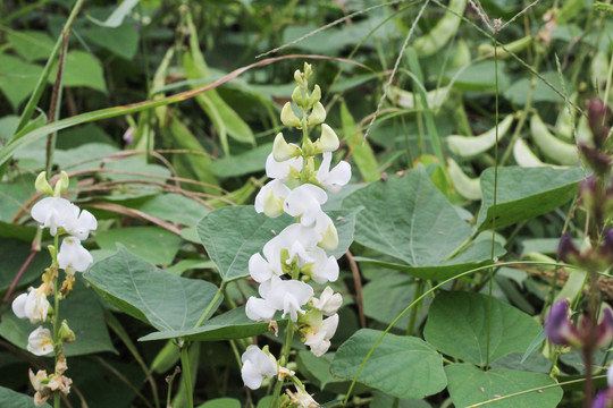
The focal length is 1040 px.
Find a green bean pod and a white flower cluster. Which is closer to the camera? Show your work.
Green bean pod: at (478, 141), depth: about 103.0 cm
White flower cluster: at (296, 238), depth: about 51.9 cm
Comparison: 51.9 < 103.0
Answer: white flower cluster
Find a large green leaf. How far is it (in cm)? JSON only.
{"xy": [253, 236], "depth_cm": 67.8}
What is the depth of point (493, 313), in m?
0.688
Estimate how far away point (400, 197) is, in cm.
76.7
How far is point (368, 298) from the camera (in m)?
0.810
